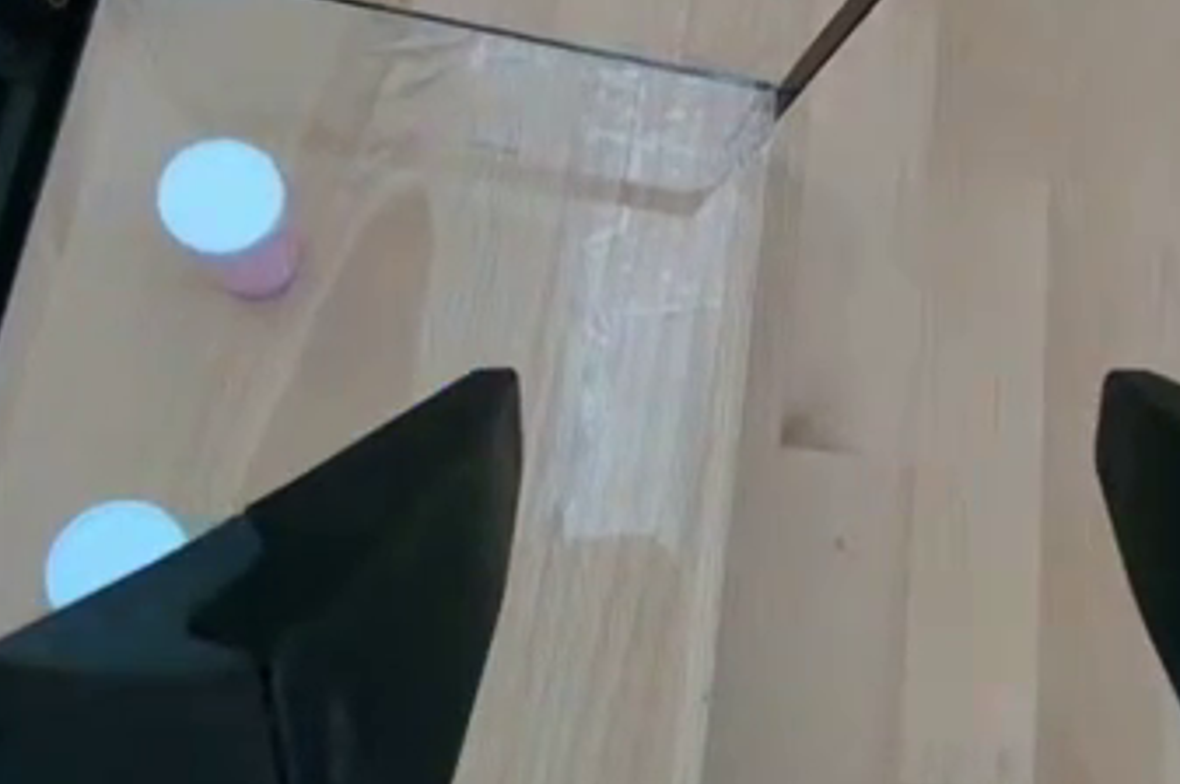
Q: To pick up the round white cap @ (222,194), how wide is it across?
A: Maybe 2.6 centimeters.
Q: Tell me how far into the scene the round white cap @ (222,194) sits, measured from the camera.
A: Approximately 24.9 centimeters.
